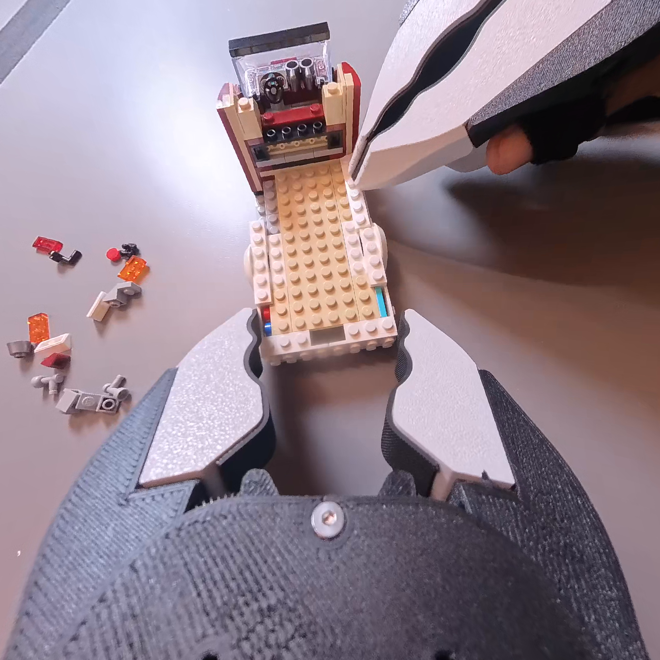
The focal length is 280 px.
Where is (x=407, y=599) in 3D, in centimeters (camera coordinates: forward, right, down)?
(4.1, 1.2, 4.0)

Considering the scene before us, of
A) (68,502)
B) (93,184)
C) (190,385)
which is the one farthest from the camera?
(93,184)

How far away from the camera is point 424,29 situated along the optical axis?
10.8 centimetres

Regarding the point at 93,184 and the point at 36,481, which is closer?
the point at 36,481

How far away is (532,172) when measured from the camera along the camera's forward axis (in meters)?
0.17

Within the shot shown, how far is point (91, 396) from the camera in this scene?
142mm

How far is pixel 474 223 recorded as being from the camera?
0.537 ft

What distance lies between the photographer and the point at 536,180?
0.557ft

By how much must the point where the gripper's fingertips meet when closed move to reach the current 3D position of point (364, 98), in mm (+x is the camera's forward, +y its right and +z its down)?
(57, 25, -159)

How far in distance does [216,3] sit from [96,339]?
1.033 ft

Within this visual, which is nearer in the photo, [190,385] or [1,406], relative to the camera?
[190,385]

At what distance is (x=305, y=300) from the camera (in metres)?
0.14

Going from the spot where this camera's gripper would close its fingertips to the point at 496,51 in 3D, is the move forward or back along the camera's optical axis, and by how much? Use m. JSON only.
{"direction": "back", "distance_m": 0.052}

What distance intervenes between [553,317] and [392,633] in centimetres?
15.8

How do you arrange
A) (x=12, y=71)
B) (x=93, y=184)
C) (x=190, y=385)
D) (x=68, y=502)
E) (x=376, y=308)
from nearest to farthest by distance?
(x=68, y=502) → (x=190, y=385) → (x=376, y=308) → (x=93, y=184) → (x=12, y=71)

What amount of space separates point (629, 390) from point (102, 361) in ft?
0.88

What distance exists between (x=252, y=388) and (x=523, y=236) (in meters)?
0.17

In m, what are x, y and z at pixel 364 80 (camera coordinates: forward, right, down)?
(0.206, 0.026, -0.186)

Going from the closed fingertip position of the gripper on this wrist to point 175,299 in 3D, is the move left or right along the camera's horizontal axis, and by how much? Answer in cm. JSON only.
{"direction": "left", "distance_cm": 9.0}

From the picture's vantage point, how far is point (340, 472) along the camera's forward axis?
12.9 cm

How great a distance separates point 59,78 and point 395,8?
0.29m

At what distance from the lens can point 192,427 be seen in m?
0.07

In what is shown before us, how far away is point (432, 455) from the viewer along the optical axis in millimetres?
65

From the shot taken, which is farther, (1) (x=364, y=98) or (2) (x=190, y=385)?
(1) (x=364, y=98)

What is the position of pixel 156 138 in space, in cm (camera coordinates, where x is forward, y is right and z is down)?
(20.4, -12.8, -14.1)

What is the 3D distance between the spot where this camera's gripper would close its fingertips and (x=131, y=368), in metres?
0.11

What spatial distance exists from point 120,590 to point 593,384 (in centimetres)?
18.3
